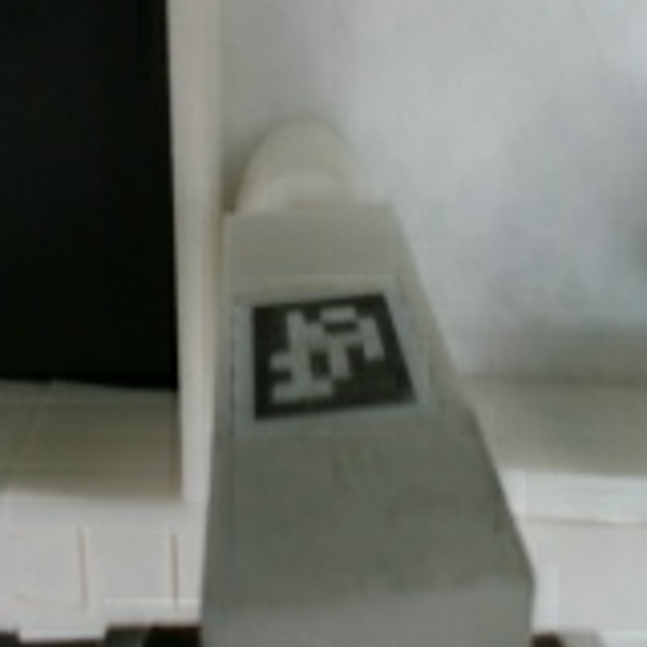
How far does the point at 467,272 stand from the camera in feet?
0.507

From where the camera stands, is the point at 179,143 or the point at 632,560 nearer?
the point at 179,143

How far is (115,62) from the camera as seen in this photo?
5.59 inches

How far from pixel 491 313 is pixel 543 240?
0.015m

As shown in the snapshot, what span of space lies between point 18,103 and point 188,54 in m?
0.053

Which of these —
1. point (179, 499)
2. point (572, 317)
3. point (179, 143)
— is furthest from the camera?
point (572, 317)

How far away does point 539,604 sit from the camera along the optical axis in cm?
14.5

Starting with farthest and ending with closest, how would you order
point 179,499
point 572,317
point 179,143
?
point 572,317 > point 179,499 > point 179,143

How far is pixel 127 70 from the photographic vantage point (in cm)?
14.2

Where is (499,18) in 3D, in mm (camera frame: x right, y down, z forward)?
(39, -38, 142)

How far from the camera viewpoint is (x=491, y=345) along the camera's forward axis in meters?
0.159

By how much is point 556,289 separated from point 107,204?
108mm

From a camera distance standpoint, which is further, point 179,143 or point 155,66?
point 155,66

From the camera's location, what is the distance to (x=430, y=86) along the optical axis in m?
0.144

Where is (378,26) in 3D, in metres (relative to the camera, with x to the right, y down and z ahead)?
(0.012, -0.037, 0.141)

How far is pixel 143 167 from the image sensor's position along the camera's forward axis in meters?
0.147

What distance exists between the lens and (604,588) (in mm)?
145

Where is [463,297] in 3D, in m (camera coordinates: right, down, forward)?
(0.034, -0.004, 0.156)

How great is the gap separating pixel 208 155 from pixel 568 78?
0.268ft

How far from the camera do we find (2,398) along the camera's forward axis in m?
0.154

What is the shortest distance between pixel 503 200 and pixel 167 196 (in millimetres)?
79

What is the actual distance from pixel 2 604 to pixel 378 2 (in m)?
0.112
